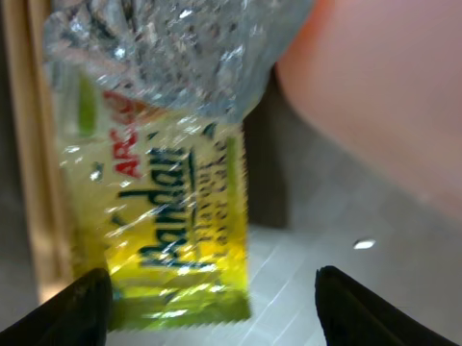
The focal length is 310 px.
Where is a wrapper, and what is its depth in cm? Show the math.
Location: (152, 160)
Edge pixels: (71, 204), (245, 190)
Apparent span = √((245 - 71)² + (204 - 190)²) = 175 px
True span ≈ 5.2 cm
Distance from the camera = focal length · true span / apparent span = 310 · 5.2 / 175 = 9.2 cm
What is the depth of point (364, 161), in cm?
11.0
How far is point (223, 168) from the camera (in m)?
0.09
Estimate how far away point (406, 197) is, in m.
0.12
